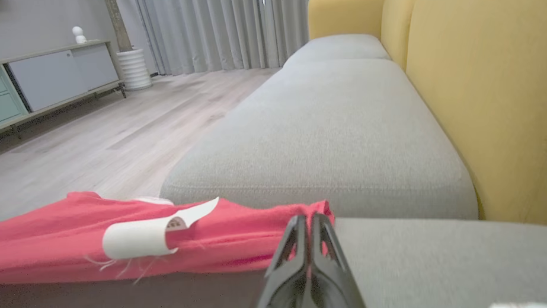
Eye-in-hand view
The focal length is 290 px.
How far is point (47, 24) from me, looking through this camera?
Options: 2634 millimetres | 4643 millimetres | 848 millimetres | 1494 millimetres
2634 millimetres
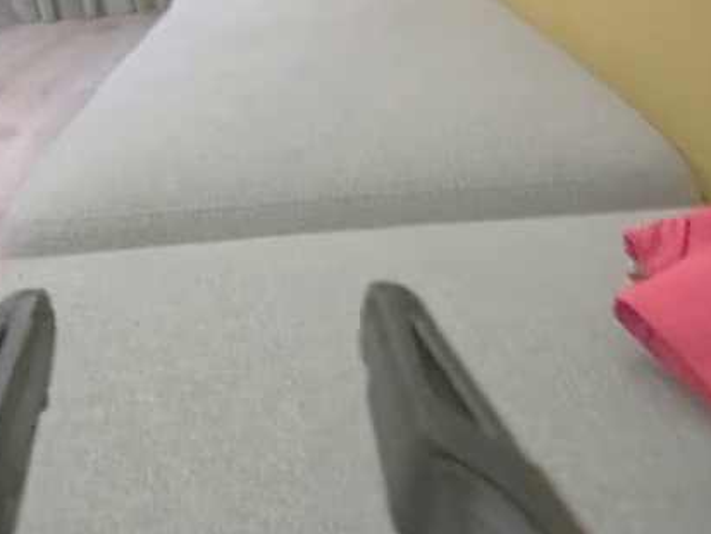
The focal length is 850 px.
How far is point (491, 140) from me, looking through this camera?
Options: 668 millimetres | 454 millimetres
668 millimetres
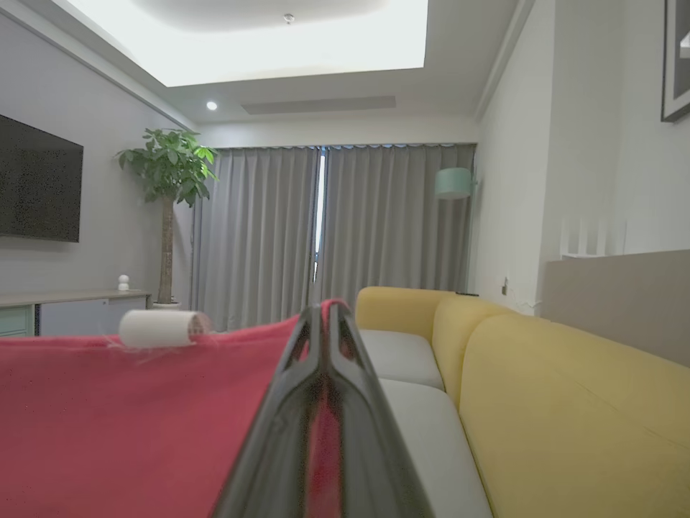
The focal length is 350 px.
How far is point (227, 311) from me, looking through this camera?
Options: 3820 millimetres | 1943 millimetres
3820 millimetres
